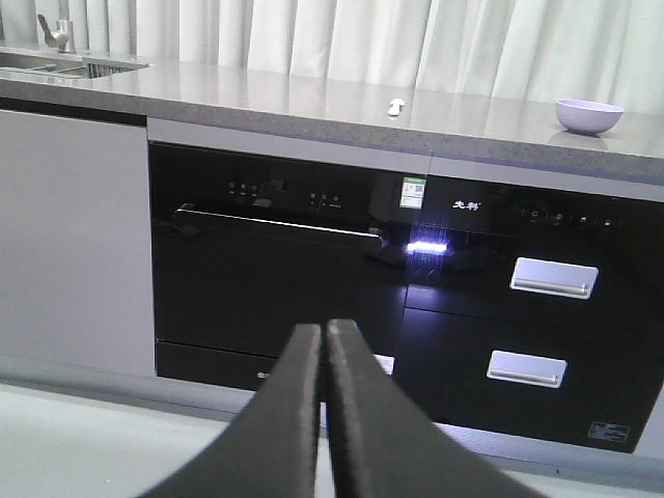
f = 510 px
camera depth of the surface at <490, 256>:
108.7 cm
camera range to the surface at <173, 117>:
105.4 cm
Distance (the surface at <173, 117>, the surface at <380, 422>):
105.3 cm
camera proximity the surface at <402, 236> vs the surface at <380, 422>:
the surface at <380, 422>
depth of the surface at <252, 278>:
117.0 cm
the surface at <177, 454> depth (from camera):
123.8 cm
